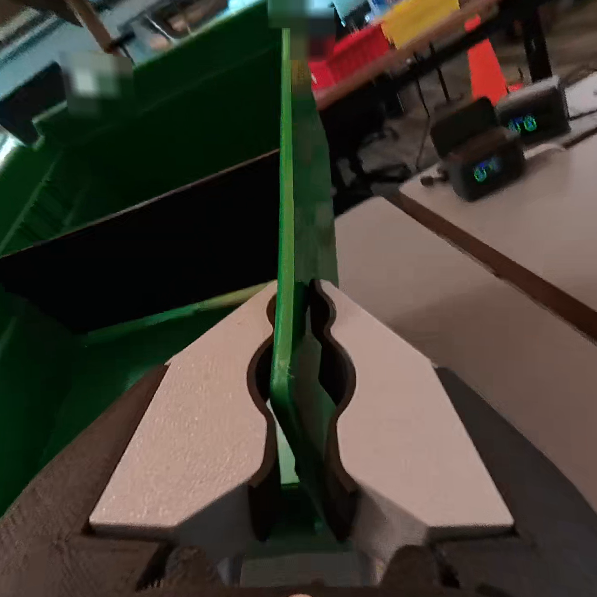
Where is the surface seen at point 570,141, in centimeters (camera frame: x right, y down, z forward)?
(32.1, -18.3, 51.8)

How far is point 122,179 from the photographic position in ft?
1.166

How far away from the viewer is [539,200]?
0.444 metres

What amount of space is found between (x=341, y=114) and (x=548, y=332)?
1.592 m

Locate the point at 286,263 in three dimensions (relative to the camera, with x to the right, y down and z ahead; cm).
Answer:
(-0.3, -1.0, 12.6)

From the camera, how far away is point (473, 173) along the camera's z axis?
50.0cm

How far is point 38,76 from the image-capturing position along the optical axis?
1.423 metres

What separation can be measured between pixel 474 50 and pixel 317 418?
3.582 m

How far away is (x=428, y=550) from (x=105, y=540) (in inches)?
1.80

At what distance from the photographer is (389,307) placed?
16.44 inches

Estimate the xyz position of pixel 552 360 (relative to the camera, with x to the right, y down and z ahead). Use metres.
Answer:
(0.165, 0.040, 0.278)

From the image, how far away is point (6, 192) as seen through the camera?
11.27 inches

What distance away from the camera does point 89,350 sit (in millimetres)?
285

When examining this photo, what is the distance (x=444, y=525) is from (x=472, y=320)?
0.308 meters

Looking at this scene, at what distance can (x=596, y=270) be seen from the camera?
1.073 ft

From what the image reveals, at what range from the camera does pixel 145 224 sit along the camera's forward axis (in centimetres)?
22.5

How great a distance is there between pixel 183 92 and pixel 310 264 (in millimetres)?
222
